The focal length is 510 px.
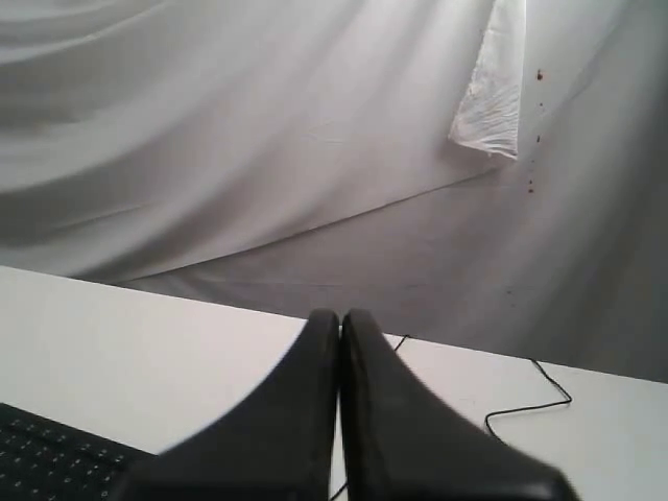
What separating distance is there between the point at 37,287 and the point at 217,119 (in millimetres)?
595

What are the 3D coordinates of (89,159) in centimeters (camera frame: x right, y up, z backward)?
(-64.9, 18.7, -137.9)

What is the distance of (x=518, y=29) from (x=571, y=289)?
59.4 cm

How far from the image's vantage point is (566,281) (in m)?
1.205

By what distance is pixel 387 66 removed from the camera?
1.157 m

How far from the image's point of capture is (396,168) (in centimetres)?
122.6

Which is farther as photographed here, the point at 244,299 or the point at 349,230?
the point at 244,299

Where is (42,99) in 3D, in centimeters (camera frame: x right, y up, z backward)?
(-76.4, 34.1, -136.4)

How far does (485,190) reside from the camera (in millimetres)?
1198

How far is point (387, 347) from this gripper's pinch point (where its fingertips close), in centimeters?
2.8

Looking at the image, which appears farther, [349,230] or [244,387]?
[349,230]

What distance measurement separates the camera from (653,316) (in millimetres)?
1170

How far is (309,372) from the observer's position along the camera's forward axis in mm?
86

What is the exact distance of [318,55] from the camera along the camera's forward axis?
1.183m

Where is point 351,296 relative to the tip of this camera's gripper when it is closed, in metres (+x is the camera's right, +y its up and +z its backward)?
(0.046, -0.145, -1.234)

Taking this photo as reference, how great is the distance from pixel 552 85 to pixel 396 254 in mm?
517

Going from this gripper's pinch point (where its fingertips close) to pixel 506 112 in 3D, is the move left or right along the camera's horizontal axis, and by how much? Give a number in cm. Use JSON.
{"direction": "right", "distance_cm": 37.0}

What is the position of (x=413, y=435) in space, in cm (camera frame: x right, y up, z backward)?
(1.0, -2.6, -6.5)

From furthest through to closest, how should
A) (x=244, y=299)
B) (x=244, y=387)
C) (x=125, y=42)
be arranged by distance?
(x=244, y=299) → (x=125, y=42) → (x=244, y=387)

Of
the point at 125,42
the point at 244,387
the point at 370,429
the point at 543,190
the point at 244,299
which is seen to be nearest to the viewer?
the point at 370,429

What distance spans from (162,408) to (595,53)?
40.93 inches

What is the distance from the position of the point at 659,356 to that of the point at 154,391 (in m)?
1.125

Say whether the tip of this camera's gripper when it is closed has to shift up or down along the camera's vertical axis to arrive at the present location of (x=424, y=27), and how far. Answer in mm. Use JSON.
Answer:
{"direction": "up", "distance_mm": 470}

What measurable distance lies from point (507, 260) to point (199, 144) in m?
0.812

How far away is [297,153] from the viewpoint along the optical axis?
4.150 feet

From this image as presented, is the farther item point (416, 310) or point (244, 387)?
point (416, 310)

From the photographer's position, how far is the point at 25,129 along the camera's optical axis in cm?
140.4
